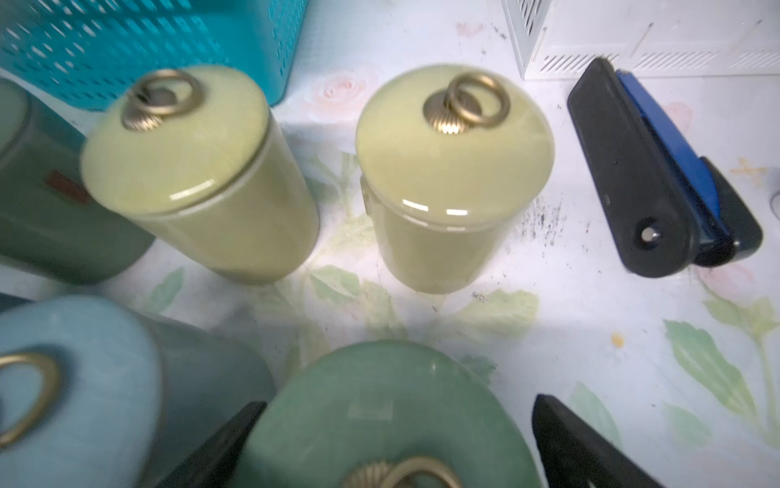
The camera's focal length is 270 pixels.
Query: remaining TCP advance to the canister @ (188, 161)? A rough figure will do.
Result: That'd be 5 cm.
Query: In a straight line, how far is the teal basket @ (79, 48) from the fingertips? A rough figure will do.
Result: Looks like 32 cm.
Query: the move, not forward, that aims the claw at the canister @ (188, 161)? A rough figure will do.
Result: Just 8 cm to the left and 7 cm up.
